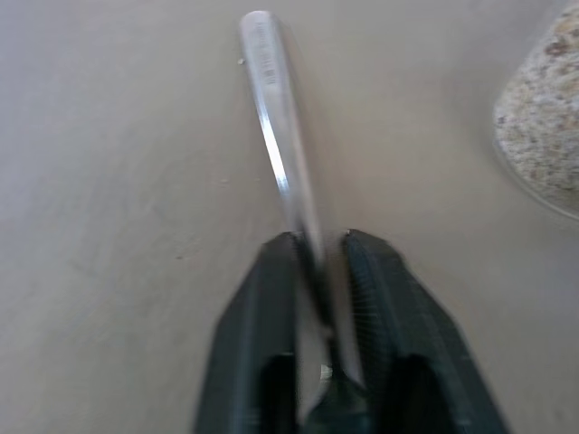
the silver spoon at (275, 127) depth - 4.5 inches
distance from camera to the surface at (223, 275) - 3.9 inches
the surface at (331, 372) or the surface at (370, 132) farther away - the surface at (370, 132)
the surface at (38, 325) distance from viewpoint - 3.8 inches
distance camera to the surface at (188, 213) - 4.2 inches
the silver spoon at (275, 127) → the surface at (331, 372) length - 2.9 inches
